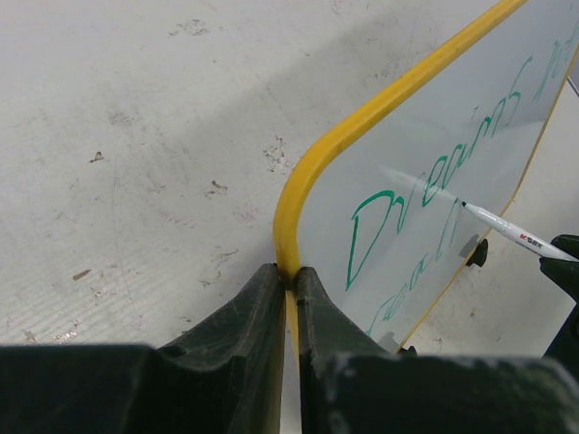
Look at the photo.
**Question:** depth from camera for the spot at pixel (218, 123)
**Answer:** 15.0 inches

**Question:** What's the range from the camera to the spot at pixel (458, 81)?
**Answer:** 6.9 inches

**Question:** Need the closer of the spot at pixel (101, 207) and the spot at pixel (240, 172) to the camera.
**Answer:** the spot at pixel (101, 207)

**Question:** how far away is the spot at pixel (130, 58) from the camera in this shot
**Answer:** 14.4 inches

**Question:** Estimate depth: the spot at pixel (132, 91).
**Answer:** 14.1 inches

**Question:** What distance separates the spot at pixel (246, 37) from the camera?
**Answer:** 16.5 inches

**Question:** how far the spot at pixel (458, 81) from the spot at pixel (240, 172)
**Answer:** 9.1 inches

